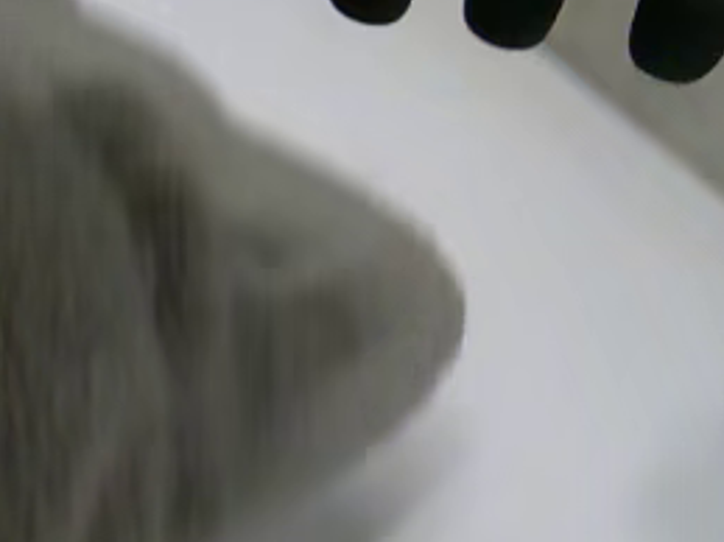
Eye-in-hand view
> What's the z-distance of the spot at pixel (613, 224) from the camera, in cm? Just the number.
50.6
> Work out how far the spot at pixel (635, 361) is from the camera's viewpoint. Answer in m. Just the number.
0.394
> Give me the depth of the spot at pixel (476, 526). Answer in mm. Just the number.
260
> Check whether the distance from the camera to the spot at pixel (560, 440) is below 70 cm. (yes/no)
yes
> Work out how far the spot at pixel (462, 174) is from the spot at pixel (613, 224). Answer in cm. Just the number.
9.7
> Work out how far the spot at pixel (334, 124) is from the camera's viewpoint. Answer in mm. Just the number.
402
